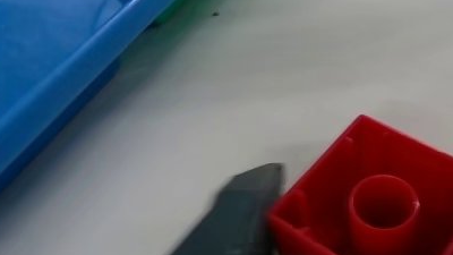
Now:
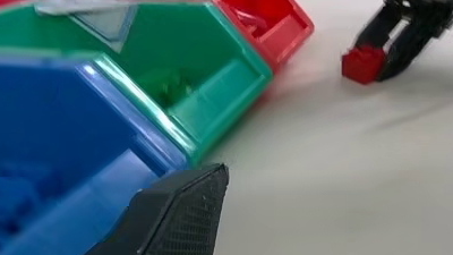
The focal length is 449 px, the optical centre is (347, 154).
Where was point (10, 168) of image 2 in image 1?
out of view
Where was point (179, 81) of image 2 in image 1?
out of view
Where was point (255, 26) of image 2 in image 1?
out of view
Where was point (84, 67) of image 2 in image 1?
out of view
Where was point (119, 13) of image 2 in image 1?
out of view
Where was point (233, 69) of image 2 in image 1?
out of view
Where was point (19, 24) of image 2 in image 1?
out of view
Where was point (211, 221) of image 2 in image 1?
on the gripper
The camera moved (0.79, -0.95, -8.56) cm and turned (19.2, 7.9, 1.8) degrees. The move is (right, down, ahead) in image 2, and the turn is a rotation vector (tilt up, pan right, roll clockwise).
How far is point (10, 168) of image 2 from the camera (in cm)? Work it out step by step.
In image 1: out of view, so can't triangulate
Depth by eye ≈ 22.7 cm
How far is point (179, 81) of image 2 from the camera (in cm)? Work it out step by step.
In image 1: out of view, so can't triangulate
Depth by eye ≈ 31.2 cm
